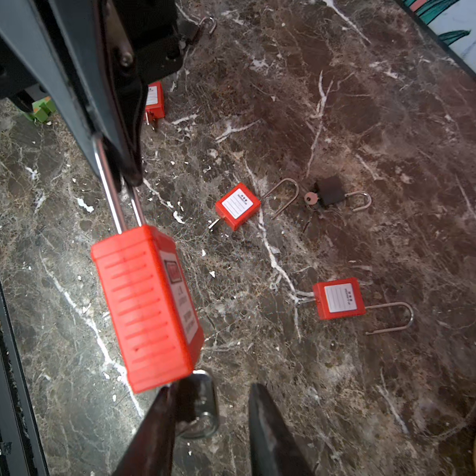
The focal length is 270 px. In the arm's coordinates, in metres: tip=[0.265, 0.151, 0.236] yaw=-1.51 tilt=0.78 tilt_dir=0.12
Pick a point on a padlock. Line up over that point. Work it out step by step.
Padlock: at (156, 323)
Going straight down, the gripper lands at: (206, 398)
Offset right in the image: about -0.015 m
Offset up in the image: about 0.023 m
Image right, in the arm's axes = (cos(yaw), sin(yaw)) = (cos(-1.51), sin(-1.51)) = (0.061, -0.998)
Image up, in the arm's axes = (-sin(yaw), cos(yaw)) = (0.998, 0.061)
Move = offset right * image right + offset up * image up = -0.015 * (0.061, -0.998) + 0.023 * (0.998, 0.061) = (0.022, 0.016) m
Target = tip + move = (0.265, 0.151) + (0.022, 0.016) = (0.287, 0.167) m
Distance to move = sqrt(0.022^2 + 0.016^2) = 0.027 m
Already lined up (within 0.02 m)? 0.027 >= 0.02, so no
